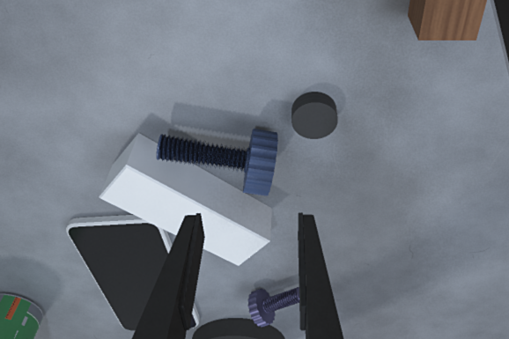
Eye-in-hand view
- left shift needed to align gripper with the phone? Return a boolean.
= True
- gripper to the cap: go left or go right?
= right
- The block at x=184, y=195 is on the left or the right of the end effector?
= left
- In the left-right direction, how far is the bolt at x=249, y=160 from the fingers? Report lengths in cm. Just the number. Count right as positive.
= -1.0
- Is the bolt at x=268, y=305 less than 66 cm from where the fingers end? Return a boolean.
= True
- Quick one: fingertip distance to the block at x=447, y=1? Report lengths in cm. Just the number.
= 14.4
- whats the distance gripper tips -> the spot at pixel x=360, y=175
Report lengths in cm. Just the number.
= 19.8
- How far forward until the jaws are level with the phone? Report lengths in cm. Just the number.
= 14.0
